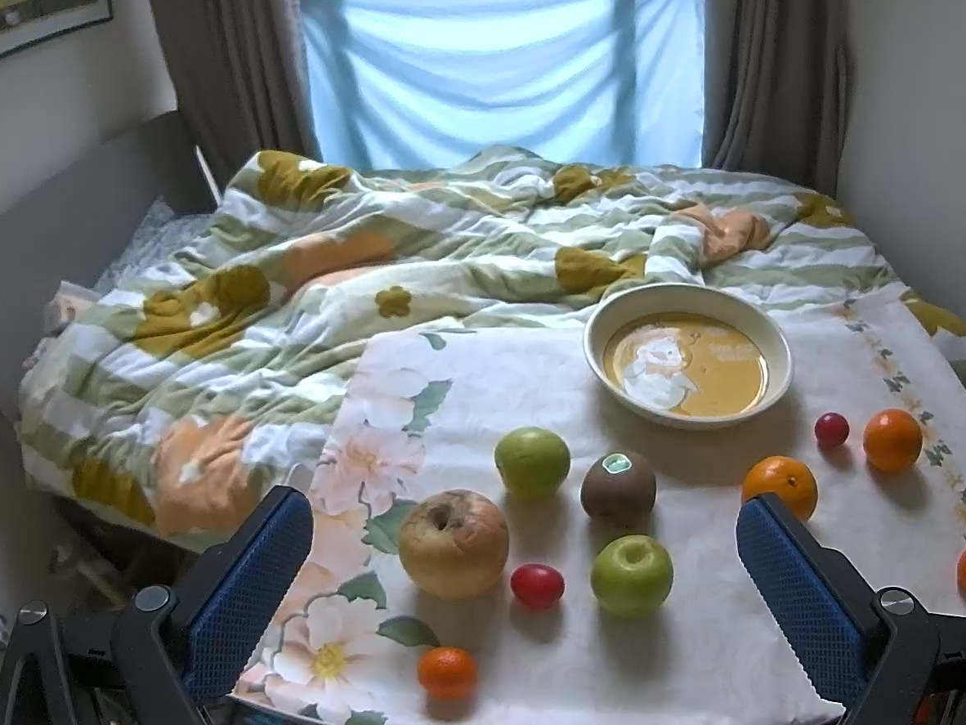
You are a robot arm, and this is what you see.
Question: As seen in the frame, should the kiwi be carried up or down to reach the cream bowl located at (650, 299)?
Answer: Up.

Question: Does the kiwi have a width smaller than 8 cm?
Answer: Yes.

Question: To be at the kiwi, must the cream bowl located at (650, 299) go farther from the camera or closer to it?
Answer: Closer.

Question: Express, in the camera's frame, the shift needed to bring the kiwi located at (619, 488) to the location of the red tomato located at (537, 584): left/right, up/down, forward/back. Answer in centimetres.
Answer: 5.5 cm to the left, 5.4 cm down, 3.5 cm back.

